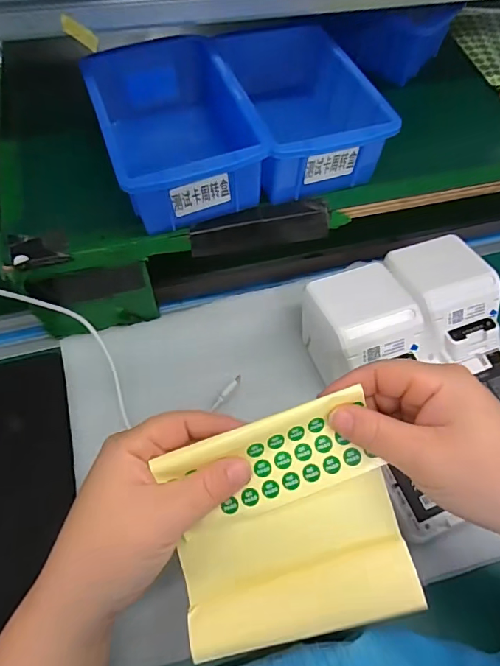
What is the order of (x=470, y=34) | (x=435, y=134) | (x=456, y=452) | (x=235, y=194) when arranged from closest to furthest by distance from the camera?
1. (x=456, y=452)
2. (x=235, y=194)
3. (x=435, y=134)
4. (x=470, y=34)

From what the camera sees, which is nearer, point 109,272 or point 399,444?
point 399,444

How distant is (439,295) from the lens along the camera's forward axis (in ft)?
1.162

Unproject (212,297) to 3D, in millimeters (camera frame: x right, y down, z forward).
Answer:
(-35, -33, 413)

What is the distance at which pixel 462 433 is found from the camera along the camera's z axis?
0.694 ft

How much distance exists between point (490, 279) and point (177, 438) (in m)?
0.284

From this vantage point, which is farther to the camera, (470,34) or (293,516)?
(470,34)

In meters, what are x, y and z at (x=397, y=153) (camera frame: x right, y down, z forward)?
(0.145, -0.177, 0.438)

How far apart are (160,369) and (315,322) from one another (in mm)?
135

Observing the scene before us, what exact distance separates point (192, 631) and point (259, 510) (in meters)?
0.068

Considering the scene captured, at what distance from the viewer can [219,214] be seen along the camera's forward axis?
0.312 m

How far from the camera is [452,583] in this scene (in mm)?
308

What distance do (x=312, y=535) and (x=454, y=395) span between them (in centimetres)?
10.4

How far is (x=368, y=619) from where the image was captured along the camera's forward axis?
219mm

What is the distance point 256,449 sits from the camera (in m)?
0.244

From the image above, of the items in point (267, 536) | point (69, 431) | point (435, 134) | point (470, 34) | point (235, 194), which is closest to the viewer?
point (267, 536)

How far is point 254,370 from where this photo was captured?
0.376 metres

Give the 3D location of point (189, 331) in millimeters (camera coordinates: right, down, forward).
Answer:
(-53, -2, 393)

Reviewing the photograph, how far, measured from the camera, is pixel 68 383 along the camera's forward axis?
357 mm

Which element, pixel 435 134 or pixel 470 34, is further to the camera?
pixel 470 34

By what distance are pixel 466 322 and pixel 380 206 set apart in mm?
117

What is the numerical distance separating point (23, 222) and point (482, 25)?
0.511 metres

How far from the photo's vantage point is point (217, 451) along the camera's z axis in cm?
23.8
